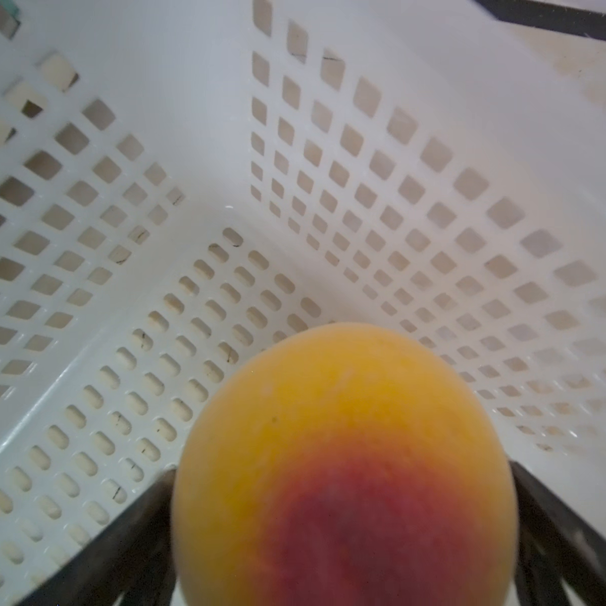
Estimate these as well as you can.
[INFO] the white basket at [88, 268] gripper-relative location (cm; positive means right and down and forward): [-9.7, -3.8, +5.5]
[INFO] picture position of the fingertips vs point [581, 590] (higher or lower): higher
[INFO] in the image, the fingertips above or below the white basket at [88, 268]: below
